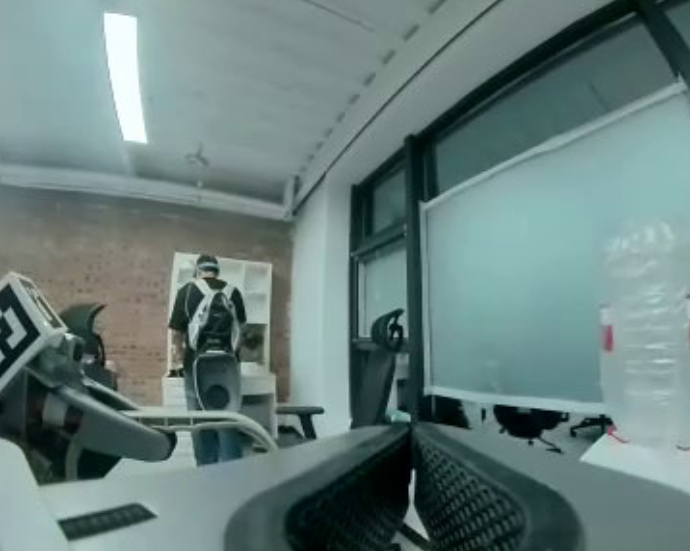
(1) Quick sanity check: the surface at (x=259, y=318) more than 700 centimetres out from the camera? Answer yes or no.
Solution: no
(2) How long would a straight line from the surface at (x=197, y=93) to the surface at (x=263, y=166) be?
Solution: It comes to 114.5 centimetres.
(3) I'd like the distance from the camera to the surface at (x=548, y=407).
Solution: The surface at (x=548, y=407) sits about 99.6 centimetres away.
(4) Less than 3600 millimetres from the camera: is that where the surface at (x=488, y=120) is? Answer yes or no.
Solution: yes
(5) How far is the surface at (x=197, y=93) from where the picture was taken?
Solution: Looks like 205.6 centimetres.
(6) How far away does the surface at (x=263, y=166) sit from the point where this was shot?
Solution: 314.2 centimetres or so.
